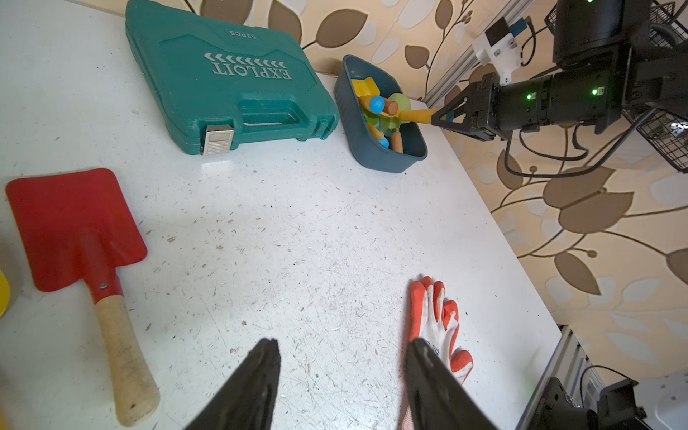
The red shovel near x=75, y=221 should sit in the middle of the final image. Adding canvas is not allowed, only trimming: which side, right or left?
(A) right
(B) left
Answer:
(A) right
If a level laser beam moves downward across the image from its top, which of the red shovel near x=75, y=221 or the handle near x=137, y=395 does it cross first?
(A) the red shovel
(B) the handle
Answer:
(A) the red shovel
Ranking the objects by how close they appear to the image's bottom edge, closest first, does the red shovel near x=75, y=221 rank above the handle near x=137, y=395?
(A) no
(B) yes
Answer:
(A) no
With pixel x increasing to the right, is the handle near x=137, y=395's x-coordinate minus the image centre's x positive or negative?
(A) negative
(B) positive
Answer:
(A) negative
